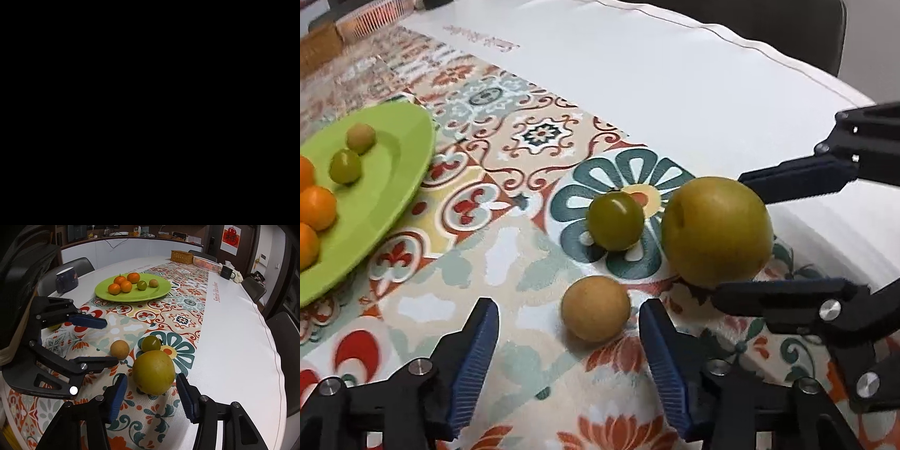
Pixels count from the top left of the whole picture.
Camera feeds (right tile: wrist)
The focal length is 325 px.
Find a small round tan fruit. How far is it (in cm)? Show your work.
Location: (596, 308)
Edge pixels: (562, 321), (630, 299)
Size in pixels = √((630 − 562)² + (321 − 299)²) = 71 px
Actual size ≈ 2.8 cm
Distance = focal length × actual size / size in pixels = 325 × 2.8 / 71 = 12.8 cm
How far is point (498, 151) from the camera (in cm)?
22.0
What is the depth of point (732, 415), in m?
0.056
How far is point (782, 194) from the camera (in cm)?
12.5
